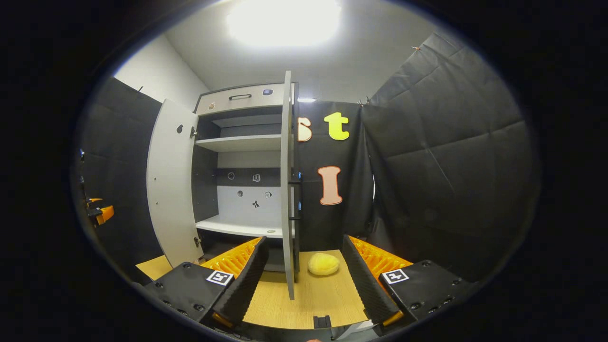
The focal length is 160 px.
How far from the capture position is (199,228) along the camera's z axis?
0.523 meters

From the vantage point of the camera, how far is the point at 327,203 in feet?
3.302

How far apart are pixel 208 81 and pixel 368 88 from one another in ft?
6.337

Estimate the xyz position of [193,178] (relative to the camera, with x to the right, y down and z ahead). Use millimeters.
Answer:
(-473, 20, 522)

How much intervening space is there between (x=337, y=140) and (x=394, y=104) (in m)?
0.510

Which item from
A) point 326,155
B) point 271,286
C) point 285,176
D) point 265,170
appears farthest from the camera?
point 326,155

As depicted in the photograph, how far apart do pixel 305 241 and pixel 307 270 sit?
32.4cm

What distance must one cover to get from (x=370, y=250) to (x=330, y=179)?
0.931 metres

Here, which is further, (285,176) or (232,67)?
(232,67)

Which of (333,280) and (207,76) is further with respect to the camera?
(207,76)

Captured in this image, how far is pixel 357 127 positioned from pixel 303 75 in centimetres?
90.9

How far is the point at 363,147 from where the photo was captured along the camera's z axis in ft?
3.494

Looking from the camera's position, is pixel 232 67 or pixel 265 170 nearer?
pixel 265 170

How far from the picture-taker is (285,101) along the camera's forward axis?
32.5cm

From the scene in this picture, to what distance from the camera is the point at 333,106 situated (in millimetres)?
1148

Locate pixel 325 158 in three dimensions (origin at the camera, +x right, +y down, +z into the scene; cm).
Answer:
(14.2, -12.5, 105.1)

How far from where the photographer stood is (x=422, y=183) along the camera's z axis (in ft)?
1.675

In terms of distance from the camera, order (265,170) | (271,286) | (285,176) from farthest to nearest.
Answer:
1. (265,170)
2. (271,286)
3. (285,176)

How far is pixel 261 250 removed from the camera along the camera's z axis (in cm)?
12.4

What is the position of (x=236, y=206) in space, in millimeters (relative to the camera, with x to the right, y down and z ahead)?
(-356, 191, 724)

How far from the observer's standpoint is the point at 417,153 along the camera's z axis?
53.8cm

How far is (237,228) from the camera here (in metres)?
0.577

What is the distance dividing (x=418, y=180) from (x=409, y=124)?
0.312 m
